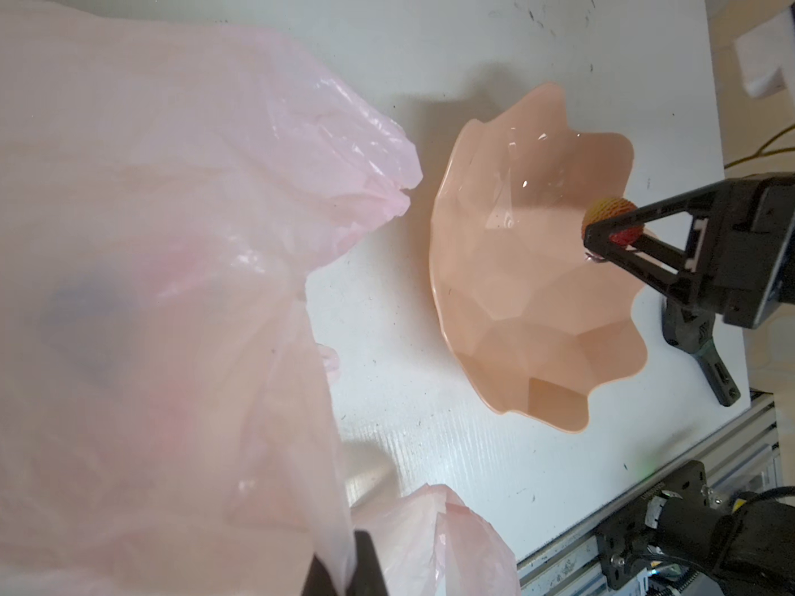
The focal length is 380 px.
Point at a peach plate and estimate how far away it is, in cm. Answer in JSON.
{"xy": [543, 337], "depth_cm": 35.9}
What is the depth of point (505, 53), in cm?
35.5
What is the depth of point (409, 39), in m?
0.316
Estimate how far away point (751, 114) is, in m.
0.513
